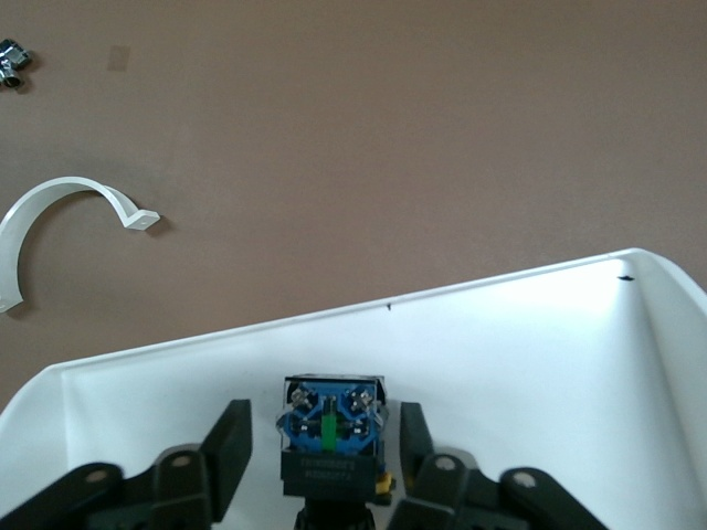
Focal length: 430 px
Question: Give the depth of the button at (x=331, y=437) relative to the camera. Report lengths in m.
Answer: 0.144m

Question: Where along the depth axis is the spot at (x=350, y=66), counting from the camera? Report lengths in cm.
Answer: 42.3cm

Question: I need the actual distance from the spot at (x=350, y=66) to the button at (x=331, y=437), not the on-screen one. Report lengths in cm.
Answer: 37.9cm

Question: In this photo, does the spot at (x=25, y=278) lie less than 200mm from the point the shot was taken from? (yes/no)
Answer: No

